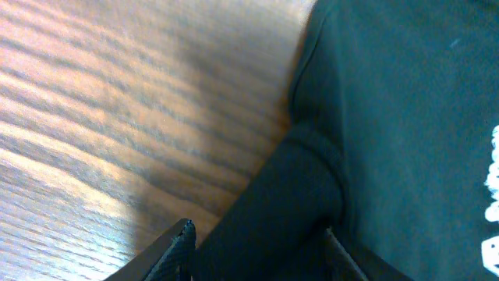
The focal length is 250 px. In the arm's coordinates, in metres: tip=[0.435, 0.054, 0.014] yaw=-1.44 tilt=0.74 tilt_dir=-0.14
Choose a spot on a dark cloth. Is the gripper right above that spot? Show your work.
Dark cloth: pixel (375, 168)
Where the gripper would land: (238, 226)
Error right in the image ~ 0.077 m
Error up in the image ~ 0.029 m
Image right, in the arm's axes = (cos(yaw), sin(yaw)) = (cos(-1.44), sin(-1.44)) = (0.130, -0.991)
Image up, in the arm's axes = (-sin(yaw), cos(yaw)) = (0.991, 0.130)
Move = error right * image right + error up * image up = 0.077 * (0.130, -0.991) + 0.029 * (0.991, 0.130) = (0.039, -0.073) m
New position = tip + move = (0.435, 0.054) + (0.039, -0.073) = (0.474, -0.019) m
Distance to move = sqrt(0.039**2 + (-0.073)**2) = 0.083 m
Lined up (within 0.02 m)? 0.083 >= 0.02, so no
